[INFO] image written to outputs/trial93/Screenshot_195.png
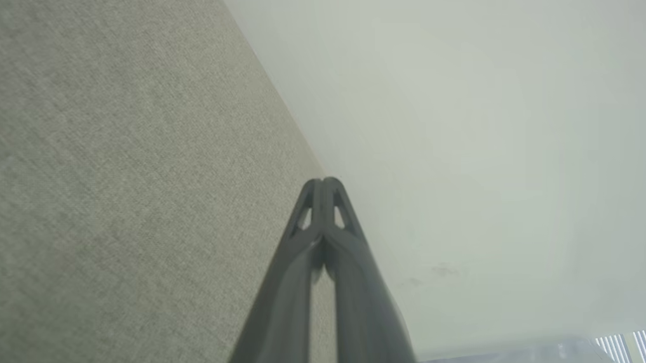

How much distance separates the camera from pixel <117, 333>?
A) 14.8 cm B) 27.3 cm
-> A
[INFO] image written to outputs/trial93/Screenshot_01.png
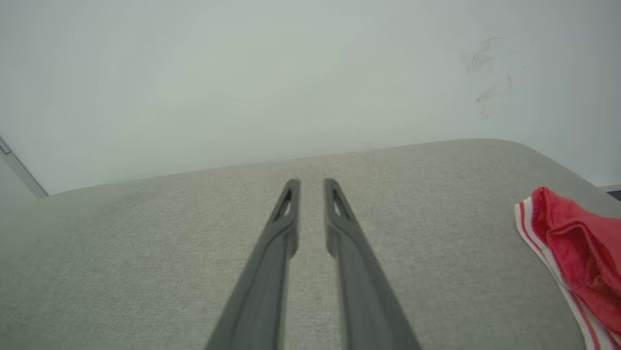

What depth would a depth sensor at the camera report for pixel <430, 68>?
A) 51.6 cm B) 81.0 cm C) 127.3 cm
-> A
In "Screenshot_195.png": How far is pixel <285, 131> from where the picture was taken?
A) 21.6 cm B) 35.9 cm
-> B
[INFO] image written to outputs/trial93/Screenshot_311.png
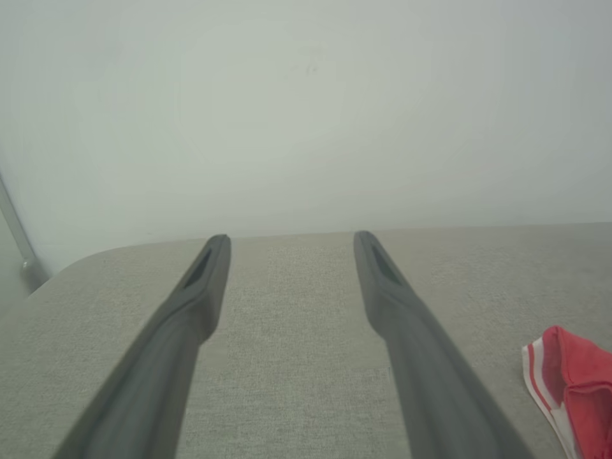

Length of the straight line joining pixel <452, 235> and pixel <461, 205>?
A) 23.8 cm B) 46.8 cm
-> A
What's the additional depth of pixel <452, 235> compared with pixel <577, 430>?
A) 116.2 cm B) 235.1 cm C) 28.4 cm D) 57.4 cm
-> C
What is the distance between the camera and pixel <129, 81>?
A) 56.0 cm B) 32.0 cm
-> A
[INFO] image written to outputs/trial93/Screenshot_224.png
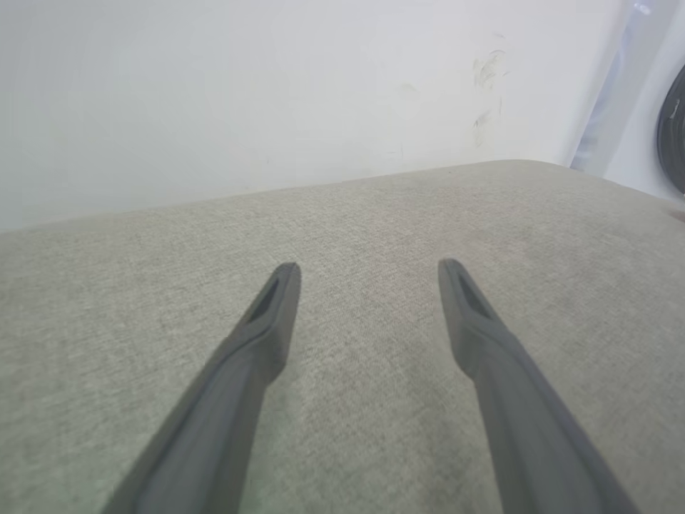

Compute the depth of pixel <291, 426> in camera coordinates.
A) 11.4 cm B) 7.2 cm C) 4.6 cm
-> A
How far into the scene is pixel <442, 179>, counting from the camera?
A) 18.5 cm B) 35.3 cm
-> B
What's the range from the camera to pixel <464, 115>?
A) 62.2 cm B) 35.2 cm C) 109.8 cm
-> A
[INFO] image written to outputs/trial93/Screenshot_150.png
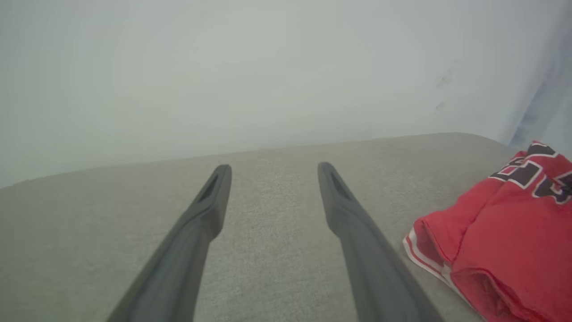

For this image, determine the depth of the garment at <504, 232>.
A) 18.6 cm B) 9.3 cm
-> A
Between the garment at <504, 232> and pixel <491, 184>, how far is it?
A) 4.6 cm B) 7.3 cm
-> B
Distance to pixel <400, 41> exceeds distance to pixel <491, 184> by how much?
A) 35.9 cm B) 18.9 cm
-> A
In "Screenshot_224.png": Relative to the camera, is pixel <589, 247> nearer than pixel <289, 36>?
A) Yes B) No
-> A
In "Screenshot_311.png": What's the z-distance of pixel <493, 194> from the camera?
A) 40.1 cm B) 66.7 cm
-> B
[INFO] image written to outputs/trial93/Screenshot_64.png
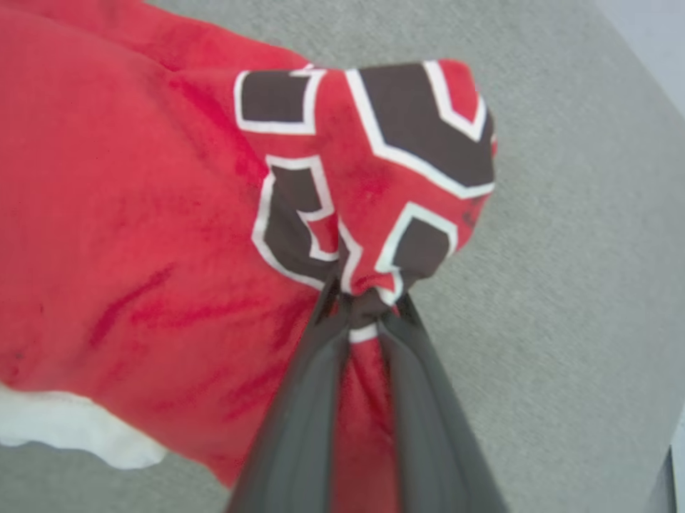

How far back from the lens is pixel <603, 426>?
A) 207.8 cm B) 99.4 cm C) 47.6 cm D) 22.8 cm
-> D
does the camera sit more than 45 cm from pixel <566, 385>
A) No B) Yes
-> A
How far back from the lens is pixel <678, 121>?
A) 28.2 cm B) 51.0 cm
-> A
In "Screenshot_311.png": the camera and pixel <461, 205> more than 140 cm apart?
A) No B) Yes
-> A
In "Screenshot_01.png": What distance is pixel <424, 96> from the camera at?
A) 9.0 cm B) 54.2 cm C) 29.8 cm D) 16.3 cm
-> B
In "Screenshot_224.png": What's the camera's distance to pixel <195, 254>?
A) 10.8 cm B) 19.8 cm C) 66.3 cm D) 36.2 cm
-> B
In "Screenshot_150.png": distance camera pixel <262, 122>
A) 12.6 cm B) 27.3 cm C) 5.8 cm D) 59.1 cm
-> D
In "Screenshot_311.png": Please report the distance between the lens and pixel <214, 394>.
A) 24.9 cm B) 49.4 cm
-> A
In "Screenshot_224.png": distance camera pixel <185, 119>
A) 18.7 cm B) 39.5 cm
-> B
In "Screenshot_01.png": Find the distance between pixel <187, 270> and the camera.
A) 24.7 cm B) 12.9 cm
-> A
